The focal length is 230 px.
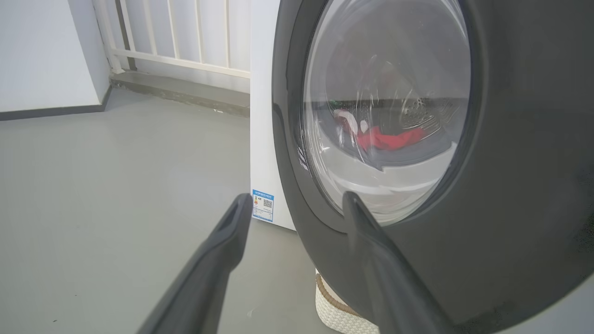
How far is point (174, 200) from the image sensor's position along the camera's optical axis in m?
0.735

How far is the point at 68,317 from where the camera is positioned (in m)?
0.431

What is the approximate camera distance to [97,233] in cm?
60.7

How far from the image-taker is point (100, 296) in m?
0.474

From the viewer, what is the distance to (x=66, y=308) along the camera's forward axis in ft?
1.456

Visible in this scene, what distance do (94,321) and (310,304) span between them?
0.446 meters

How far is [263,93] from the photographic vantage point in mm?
467

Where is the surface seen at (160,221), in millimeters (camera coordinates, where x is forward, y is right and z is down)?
(661, -397, 175)

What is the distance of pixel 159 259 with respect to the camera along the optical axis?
1.845ft

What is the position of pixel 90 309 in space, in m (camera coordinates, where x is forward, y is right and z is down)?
(0.451, -0.431, 0.310)

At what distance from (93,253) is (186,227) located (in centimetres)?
22.3

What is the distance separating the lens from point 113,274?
518 mm

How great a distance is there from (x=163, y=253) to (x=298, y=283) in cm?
35.4

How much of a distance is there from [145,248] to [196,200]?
0.201 meters

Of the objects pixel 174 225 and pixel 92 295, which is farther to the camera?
pixel 174 225

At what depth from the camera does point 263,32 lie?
0.410 metres

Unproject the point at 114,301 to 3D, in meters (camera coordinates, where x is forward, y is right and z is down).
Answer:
(0.470, -0.390, 0.302)

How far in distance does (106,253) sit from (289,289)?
471 mm

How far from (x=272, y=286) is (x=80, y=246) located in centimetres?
51.4
